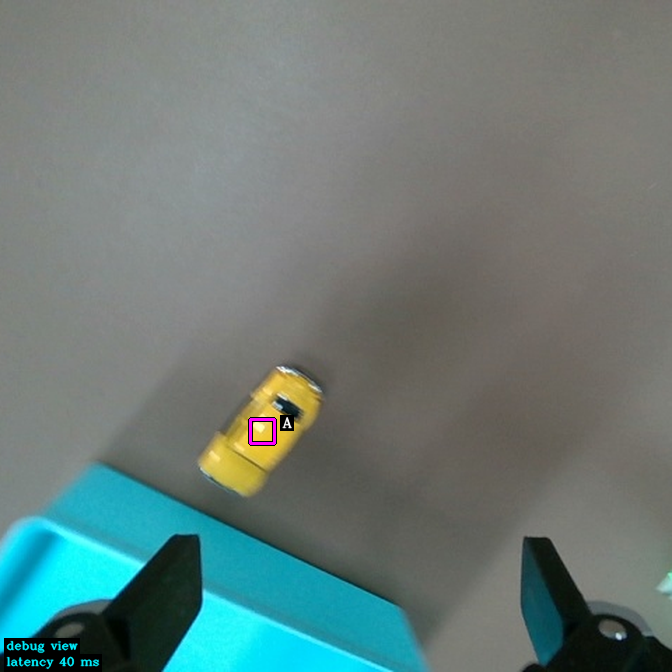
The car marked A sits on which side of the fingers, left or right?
left

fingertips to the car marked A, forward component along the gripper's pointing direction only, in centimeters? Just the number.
21.3

